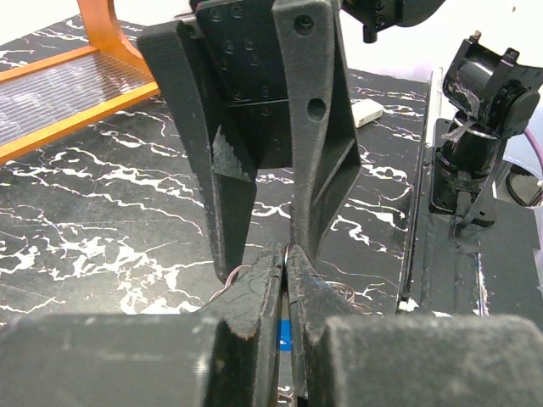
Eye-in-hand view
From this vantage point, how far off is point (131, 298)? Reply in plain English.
Approximately 30.5 cm.
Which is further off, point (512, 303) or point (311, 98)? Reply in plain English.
Point (512, 303) sits farther back.
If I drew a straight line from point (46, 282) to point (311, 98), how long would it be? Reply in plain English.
28.2 cm
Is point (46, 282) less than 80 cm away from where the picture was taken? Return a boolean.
True
